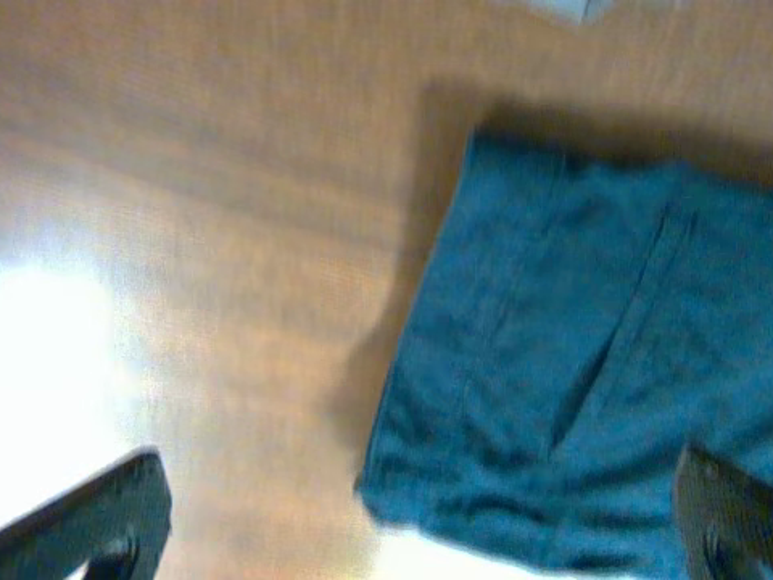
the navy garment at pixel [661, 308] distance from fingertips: 18.6 cm
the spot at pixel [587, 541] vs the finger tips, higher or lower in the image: lower
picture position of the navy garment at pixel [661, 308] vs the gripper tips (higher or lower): higher
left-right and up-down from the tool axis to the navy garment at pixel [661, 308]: right by 11.0 cm and down by 4.2 cm
